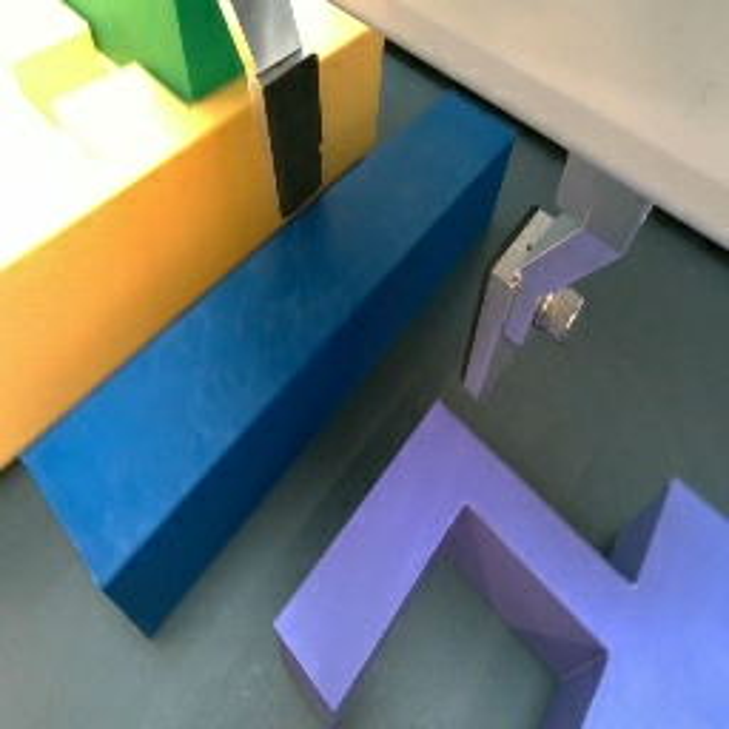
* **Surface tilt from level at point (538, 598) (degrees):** 90
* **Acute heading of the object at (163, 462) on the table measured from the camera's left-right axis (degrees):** 50
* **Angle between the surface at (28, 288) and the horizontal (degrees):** 90
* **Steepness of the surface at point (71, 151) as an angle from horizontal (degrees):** 3
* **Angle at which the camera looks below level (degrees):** 52
